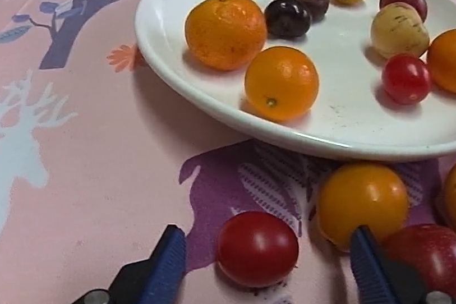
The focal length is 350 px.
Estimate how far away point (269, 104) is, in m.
0.16
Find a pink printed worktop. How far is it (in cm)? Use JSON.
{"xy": [47, 171], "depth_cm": 15.5}
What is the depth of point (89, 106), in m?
0.19
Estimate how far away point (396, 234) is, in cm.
12.0
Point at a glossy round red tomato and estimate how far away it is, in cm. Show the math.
Position in the image: (258, 248)
Edges: (220, 232), (292, 269)
Apparent size = sqrt((292 - 220)^2 + (269 - 232)^2) = 81 px
True size ≈ 3.0 cm
Depth = focal length * true size / apparent size = 350 * 3.0 / 81 = 13.0 cm
